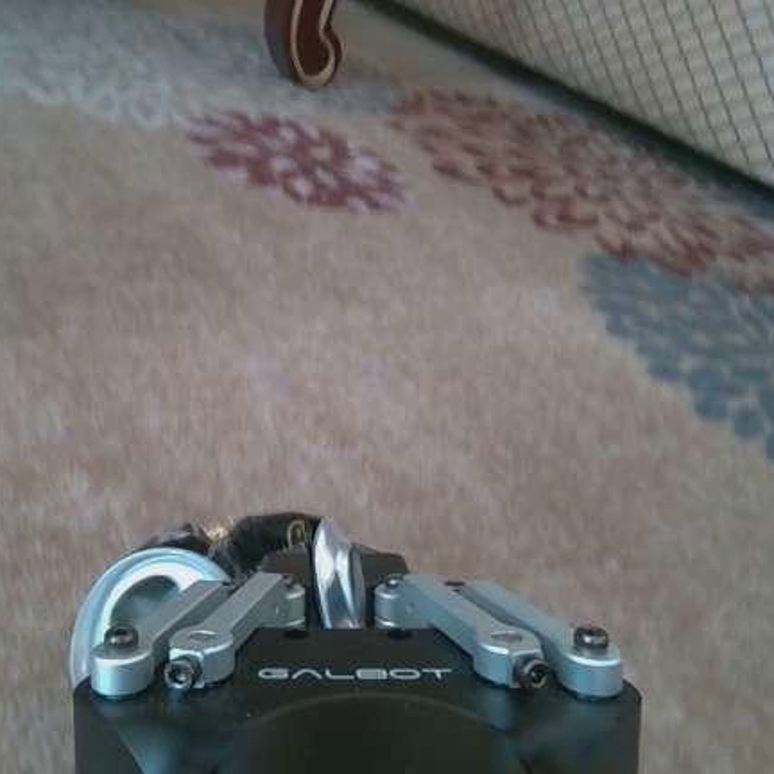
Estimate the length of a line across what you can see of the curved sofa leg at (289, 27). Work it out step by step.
Real size ≈ 7.9 cm
Opposite edges: (263, 26), (331, 29)
Apparent size = √((331 − 263)² + (29 − 26)²) = 68 px
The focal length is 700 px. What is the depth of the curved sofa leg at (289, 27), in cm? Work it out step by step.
Distance = focal length × real size ÷ apparent size = 700 × 7.9 ÷ 68 = 81.3 cm
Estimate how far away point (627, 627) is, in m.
0.296
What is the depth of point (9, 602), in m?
0.241
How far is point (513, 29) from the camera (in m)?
1.086
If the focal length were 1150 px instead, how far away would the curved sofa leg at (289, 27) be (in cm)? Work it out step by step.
Distance = focal length × real size ÷ apparent size = 1150 × 7.9 ÷ 68 = 133.6 cm
